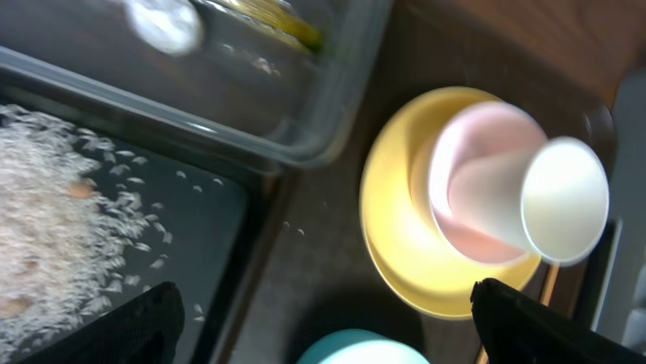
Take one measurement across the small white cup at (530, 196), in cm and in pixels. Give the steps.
True size ≈ 7.2 cm
Opposite edges: (511, 244), (555, 139)
Apparent size = √((555 - 511)² + (244 - 139)²) = 114 px
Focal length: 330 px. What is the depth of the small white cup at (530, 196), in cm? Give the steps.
Depth = focal length · true size / apparent size = 330 · 7.2 / 114 = 20.8 cm
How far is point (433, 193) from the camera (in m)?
0.28
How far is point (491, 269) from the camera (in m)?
0.29
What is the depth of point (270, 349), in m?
0.24
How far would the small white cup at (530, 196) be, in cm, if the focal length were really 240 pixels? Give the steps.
Depth = focal length · true size / apparent size = 240 · 7.2 / 114 = 15.2 cm
